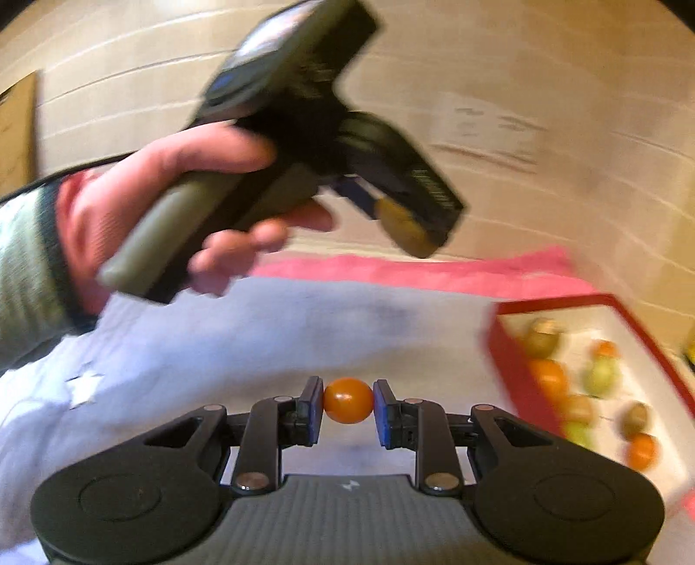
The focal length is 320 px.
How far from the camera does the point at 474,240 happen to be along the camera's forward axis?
500 millimetres

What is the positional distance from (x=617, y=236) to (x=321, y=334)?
1.589ft

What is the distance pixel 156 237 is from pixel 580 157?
1.915 ft

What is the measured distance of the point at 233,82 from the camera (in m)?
0.10

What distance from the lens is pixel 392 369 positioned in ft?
1.12

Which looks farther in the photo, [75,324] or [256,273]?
[256,273]

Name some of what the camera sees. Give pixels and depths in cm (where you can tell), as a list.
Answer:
- blue mat (304, 322): 38.5 cm
- tray (513, 352): 30.5 cm
- small orange fruit (349, 401): 11.8 cm
- kiwi (402, 228)

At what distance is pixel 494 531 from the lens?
0.131ft

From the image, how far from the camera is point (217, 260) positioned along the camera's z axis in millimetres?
137

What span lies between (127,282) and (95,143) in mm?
522

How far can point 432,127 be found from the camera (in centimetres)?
39.9

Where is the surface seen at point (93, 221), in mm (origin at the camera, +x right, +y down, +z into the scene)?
(-120, -39, 112)

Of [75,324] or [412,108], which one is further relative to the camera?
[412,108]

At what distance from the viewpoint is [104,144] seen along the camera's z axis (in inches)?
15.31

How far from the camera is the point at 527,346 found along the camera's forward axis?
1.107 ft

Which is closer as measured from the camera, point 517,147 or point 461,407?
point 461,407

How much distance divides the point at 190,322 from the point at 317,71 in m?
0.33

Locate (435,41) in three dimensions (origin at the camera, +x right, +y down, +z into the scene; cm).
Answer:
(11.6, -36.2, 32.2)
